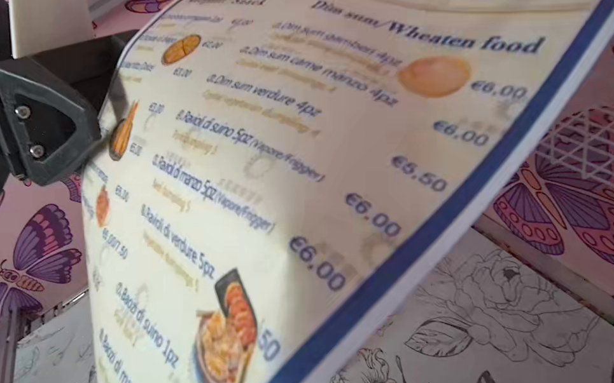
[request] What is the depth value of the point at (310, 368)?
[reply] 3.4 inches
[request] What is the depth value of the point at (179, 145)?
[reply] 5.8 inches
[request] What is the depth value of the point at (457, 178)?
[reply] 4.2 inches
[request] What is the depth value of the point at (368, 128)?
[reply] 4.8 inches
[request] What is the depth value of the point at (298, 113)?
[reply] 5.3 inches
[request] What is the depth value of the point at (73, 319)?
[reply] 28.2 inches
